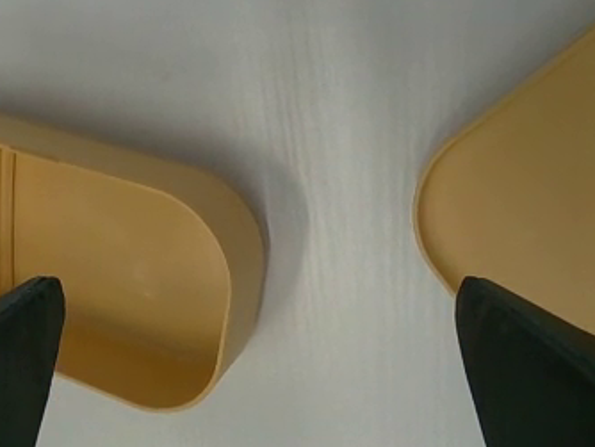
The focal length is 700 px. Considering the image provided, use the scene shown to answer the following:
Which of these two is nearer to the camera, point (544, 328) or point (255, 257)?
point (544, 328)

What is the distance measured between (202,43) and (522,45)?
0.410ft

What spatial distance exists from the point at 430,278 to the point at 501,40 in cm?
9.5

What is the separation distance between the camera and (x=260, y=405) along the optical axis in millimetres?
330

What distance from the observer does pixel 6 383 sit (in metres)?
0.12

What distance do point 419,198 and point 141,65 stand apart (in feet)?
0.43

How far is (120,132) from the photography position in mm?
310

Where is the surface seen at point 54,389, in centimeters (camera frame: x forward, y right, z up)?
(37.5, -13.2, -9.0)

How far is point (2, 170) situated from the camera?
334 mm

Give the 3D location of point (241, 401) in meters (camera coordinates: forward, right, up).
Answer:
(0.333, -0.027, -0.084)

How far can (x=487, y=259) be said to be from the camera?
0.27 metres

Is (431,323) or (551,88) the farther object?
(431,323)

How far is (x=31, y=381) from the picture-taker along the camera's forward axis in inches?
5.08

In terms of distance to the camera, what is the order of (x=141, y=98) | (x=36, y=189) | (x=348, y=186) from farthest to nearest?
(x=36, y=189)
(x=141, y=98)
(x=348, y=186)

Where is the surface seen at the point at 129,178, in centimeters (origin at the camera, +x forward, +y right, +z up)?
(27.2, -6.6, 1.8)

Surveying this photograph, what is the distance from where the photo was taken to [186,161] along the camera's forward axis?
30.3 centimetres

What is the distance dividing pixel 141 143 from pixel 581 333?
9.22 inches

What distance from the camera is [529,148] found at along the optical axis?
0.25 meters

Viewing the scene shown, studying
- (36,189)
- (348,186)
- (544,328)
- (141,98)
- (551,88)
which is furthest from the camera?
(36,189)

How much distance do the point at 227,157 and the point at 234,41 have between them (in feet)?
0.16

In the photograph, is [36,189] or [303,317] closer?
[303,317]

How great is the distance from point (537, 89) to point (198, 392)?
180 millimetres

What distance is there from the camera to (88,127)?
1.036 ft
